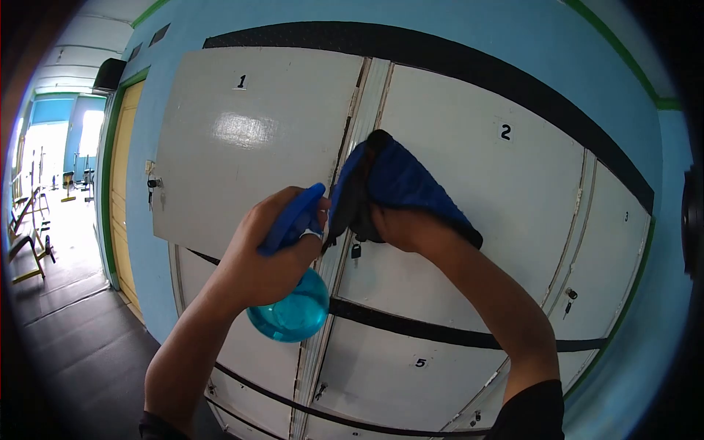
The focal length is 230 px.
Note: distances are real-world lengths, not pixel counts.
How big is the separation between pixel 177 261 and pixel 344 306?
0.483 metres

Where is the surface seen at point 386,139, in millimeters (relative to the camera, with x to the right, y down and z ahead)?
(49, -121, 312)

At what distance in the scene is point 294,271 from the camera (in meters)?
0.176

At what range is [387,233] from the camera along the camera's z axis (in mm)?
328

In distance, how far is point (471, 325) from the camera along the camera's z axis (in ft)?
1.189

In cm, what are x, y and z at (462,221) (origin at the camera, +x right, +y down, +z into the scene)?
(14.9, -0.1, 28.4)

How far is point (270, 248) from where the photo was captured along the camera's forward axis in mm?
169

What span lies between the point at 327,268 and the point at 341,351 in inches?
8.84

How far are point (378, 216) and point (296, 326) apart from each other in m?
0.190

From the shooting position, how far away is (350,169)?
1.006ft

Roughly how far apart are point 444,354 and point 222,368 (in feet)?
2.230

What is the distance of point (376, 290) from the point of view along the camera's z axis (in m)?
0.384

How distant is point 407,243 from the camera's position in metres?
0.315

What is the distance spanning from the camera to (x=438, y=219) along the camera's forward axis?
0.930 feet

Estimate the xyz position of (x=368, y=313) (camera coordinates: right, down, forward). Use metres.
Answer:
(0.027, 0.168, 0.396)

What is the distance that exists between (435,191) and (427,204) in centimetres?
3.2

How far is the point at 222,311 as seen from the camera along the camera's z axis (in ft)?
0.530
